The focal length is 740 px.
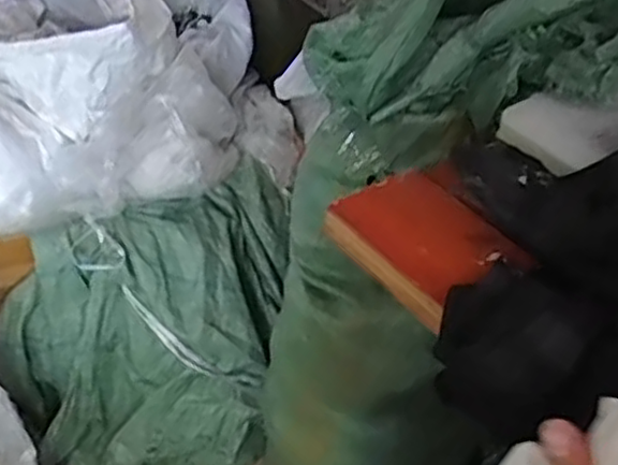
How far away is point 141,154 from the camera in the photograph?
1299 mm

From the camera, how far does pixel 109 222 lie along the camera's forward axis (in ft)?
4.229

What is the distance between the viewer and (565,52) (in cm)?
80.8

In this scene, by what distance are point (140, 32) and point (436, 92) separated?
0.603 meters

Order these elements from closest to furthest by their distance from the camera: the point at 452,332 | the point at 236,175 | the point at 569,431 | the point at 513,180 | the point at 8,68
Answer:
the point at 569,431 → the point at 452,332 → the point at 513,180 → the point at 8,68 → the point at 236,175

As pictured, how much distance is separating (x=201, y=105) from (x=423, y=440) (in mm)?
704

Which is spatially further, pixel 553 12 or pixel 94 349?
pixel 94 349

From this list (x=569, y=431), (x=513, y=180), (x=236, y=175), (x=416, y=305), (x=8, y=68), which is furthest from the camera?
(x=236, y=175)

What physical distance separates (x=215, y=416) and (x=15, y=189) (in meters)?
0.542

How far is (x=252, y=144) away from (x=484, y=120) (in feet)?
2.217

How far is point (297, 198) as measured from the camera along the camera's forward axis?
3.542 feet

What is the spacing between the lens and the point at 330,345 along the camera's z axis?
42.86 inches

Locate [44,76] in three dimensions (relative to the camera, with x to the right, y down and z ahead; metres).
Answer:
(-0.435, -0.256, 1.270)

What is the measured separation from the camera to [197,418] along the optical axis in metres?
1.421

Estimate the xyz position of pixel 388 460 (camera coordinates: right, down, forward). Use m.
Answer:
(0.128, 0.364, 1.173)

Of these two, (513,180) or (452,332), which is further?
(513,180)

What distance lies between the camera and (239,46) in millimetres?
1541

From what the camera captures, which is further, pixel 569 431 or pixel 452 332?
pixel 452 332

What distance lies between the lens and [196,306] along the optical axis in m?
1.324

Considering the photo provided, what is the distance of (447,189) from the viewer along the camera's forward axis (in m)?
0.720

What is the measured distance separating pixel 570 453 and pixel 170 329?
107.5 centimetres

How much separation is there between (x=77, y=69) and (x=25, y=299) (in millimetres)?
399

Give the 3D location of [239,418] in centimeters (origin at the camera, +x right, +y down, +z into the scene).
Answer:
(-13.2, 35.7, 143.0)
